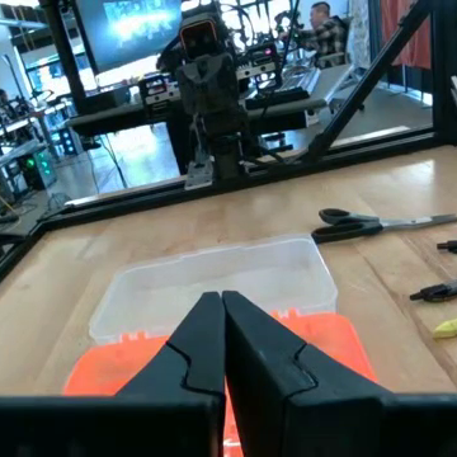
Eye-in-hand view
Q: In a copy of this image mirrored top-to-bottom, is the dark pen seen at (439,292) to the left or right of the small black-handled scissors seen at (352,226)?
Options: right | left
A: right
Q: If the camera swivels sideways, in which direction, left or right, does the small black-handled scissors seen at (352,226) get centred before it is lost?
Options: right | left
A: right
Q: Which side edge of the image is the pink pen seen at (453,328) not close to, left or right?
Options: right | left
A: left
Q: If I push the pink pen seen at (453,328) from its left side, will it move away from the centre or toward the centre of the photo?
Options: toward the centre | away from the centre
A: away from the centre
